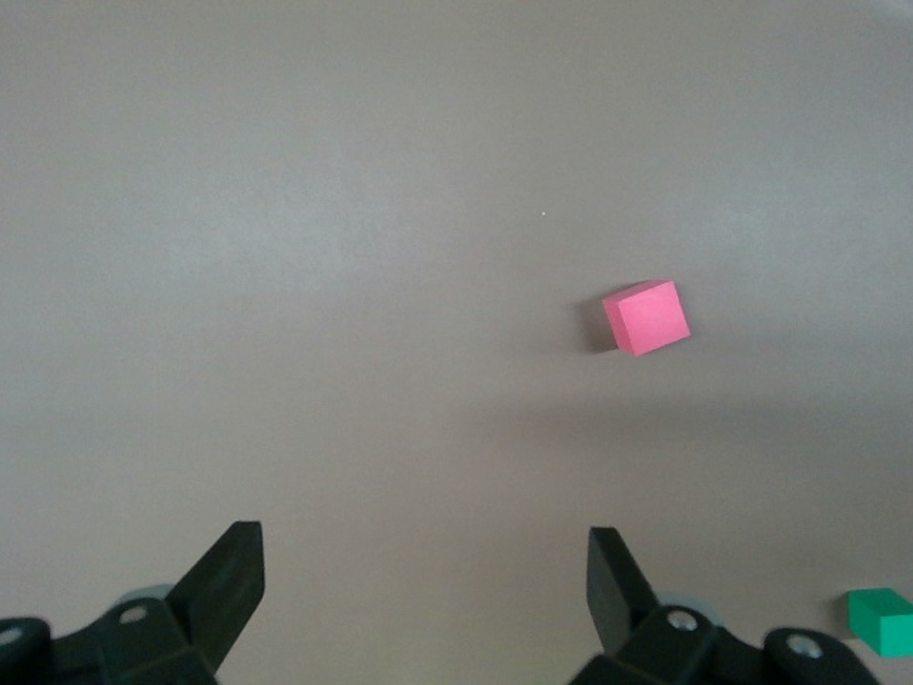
lateral correction for the red cube - right
